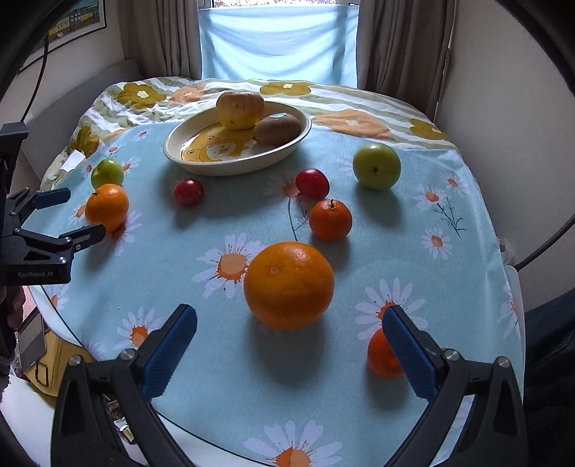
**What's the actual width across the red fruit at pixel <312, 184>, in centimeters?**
Best guess: 3.5 cm.

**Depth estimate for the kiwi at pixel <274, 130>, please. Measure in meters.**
That's 0.246 m.

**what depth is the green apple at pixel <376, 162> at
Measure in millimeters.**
The depth is 202 mm.

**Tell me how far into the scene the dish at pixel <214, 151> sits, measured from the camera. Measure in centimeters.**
The depth is 26.7 cm.

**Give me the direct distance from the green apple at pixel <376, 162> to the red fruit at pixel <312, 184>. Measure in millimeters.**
Roughly 72 mm.

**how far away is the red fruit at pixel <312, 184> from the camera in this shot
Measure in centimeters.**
It's roughly 20.7 cm from the lens.

